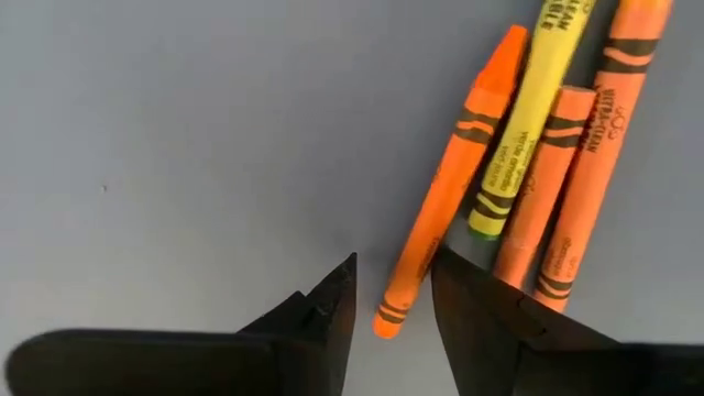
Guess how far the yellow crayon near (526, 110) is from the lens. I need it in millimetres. About 81 mm from the camera.
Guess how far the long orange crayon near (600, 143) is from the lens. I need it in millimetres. About 83 mm from the camera.
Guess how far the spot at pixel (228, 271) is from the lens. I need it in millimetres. About 117 mm from the camera.
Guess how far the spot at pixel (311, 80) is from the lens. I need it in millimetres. About 86 mm from the camera.
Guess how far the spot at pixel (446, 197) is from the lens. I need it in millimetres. About 91 mm from the camera.
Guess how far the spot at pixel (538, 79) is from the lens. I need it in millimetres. About 78 mm from the camera.
